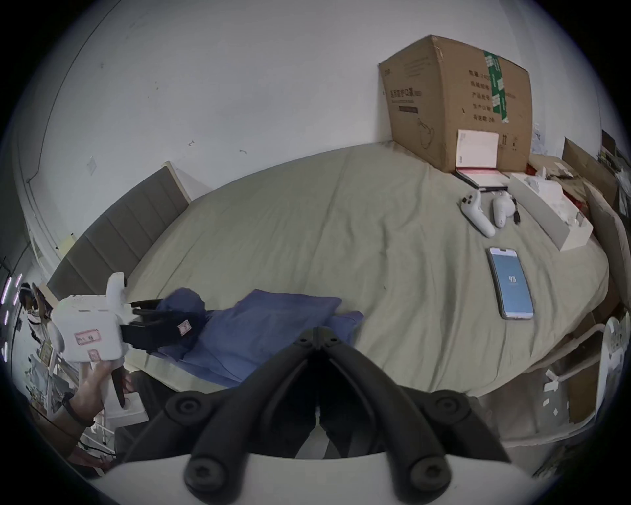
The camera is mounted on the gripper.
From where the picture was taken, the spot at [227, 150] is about 1006 mm away.
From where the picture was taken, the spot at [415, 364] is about 182 mm away.
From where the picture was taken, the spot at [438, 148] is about 502 mm away.
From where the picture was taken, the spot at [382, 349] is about 210 mm away.
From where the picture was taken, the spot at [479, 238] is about 285 mm away.
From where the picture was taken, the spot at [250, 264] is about 404 mm away.
